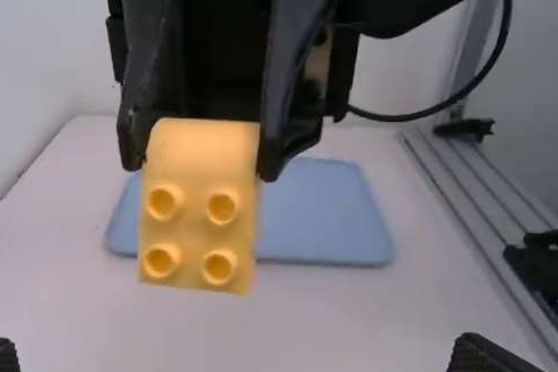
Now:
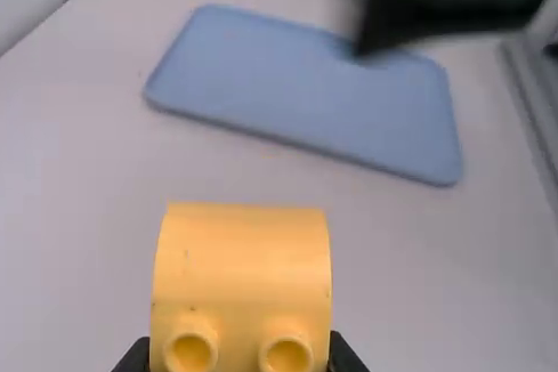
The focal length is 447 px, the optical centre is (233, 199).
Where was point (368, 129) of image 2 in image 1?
[305, 232]
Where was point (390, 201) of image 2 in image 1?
[340, 290]
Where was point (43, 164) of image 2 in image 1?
[19, 334]
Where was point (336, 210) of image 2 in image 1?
[294, 311]
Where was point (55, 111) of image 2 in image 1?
[23, 281]
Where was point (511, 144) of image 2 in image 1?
[428, 215]
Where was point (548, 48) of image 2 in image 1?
[435, 129]
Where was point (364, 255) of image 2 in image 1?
[328, 345]
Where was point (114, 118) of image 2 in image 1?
[79, 275]
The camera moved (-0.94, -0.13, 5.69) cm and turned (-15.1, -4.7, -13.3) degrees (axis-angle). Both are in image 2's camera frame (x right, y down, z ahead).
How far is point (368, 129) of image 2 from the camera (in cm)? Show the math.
Same point in image 1: (305, 232)
Lens distortion: small
With the camera's turn undone = (305, 232) rotated by (15.1, 4.7, 13.3) degrees = (348, 134)
Parallax in x = 348 − 368 = -20 px
Pixels from centre = 348 − 233 = 115 px
Depth = (focal length × move right − pixels from centre × move ahead) / parallax = (447 × (-0.94) − 115 × 5.69) / (-20) = (-420.18 − 654.35) / (-20) = -1074.53 / (-20) = 53.7 cm
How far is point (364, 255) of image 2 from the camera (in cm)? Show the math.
Same point in image 1: (328, 345)
Lens distortion: small
With the camera's turn undone = (328, 345) rotated by (15.1, 4.7, 13.3) degrees = (339, 246)
Parallax in x = 339 − 364 = -25 px
Pixels from centre = 339 − 233 = 106 px
Depth = (focal length × move right − pixels from centre × move ahead) / parallax = (447 × (-0.94) − 106 × 5.69) / (-25) = (-420.18 − 603.14) / (-25) = -1023.32 / (-25) = 40.9 cm
